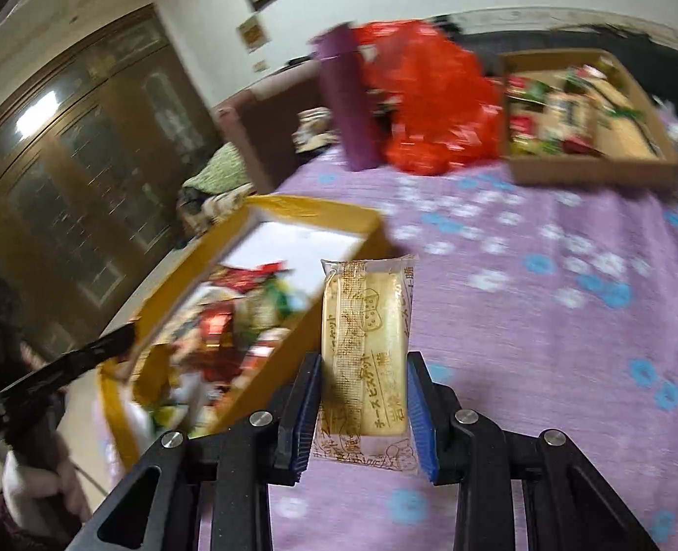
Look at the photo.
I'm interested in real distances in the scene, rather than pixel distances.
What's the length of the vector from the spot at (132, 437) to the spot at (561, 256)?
Close to 0.423 m.
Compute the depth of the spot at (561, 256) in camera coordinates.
Roughly 0.195 m from the viewpoint.
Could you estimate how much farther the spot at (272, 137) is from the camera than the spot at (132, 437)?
It's 1.076 m deeper.
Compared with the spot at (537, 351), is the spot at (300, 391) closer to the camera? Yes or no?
yes
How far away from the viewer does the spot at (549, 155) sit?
Roughly 0.233 m.
